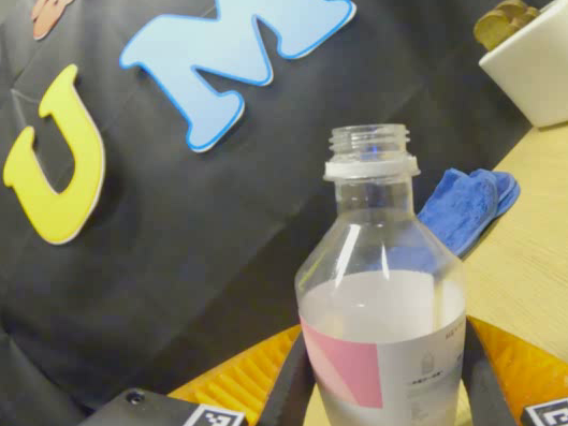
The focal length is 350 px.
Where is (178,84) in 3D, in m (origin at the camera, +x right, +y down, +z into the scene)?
(-0.192, -0.237, 0.532)

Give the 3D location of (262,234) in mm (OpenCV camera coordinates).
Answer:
(-36, 39, 552)

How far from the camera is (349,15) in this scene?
0.468 m

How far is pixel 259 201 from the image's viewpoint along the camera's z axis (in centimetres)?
54.3

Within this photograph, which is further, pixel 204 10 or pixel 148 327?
pixel 148 327

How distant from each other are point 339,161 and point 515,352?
3.76 inches

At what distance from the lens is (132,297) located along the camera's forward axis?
623 millimetres

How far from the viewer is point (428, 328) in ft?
0.297

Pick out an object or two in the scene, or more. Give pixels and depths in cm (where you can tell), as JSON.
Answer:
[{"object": "folded blue cloth", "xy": [467, 206], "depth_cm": 42.3}, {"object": "clear water bottle", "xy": [383, 288]}, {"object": "white toaster", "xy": [565, 57], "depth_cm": 25.9}]

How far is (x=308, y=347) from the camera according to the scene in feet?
0.373

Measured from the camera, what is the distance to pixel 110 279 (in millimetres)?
626

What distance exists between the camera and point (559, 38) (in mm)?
242

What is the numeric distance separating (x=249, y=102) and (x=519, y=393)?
535 millimetres

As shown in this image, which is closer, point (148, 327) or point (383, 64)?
point (383, 64)

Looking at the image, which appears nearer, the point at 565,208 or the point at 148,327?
the point at 565,208

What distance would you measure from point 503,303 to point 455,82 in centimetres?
40.5

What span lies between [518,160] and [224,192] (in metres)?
0.482

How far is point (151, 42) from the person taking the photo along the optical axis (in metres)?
0.533
